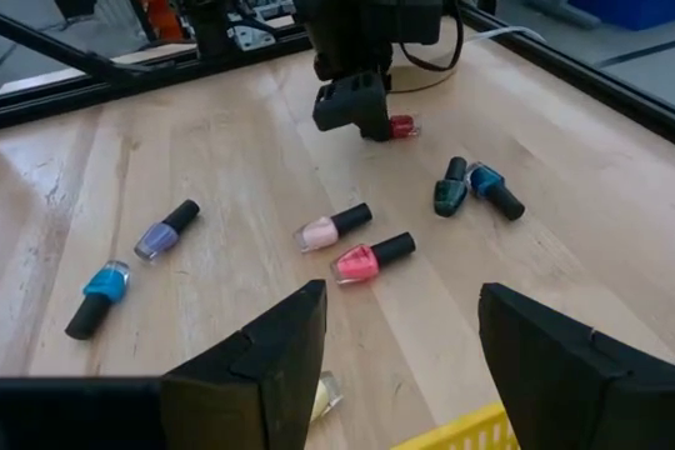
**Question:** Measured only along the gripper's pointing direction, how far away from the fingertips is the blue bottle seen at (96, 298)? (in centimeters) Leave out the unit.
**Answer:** 15.5

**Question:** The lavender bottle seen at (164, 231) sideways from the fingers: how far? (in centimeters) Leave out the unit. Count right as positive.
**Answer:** -17.1

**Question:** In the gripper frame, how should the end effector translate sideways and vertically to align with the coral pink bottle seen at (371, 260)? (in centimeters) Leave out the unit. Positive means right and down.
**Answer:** (-0.3, +6.6)

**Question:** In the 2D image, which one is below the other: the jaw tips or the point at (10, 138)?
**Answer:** the jaw tips

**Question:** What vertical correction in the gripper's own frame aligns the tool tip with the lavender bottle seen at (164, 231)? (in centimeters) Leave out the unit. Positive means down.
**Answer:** +6.3

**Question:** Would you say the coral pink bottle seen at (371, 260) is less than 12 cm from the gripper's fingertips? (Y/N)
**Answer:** N

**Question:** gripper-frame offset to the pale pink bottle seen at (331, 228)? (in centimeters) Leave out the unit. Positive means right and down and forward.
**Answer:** (-3.3, +5.4, +19.3)

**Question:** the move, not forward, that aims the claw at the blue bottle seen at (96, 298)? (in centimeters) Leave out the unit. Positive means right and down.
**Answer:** (-20.1, +9.3)

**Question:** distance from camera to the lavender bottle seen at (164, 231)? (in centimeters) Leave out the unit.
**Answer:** 32.7

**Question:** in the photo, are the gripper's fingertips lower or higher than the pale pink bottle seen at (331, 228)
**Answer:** lower

